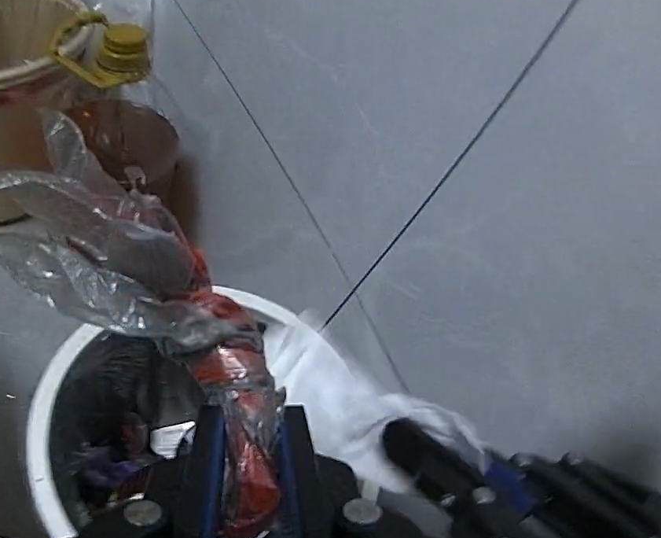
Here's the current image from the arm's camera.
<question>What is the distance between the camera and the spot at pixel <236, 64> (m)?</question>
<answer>0.457 metres.</answer>
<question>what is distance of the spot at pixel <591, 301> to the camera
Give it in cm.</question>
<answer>21.9 centimetres.</answer>
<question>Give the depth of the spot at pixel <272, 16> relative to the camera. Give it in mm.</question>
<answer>391 millimetres.</answer>
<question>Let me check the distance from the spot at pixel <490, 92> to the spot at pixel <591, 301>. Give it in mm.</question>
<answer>121 millimetres.</answer>
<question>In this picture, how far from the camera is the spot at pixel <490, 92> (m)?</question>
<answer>0.244 metres.</answer>
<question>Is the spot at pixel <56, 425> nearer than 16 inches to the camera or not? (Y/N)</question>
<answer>Y.</answer>
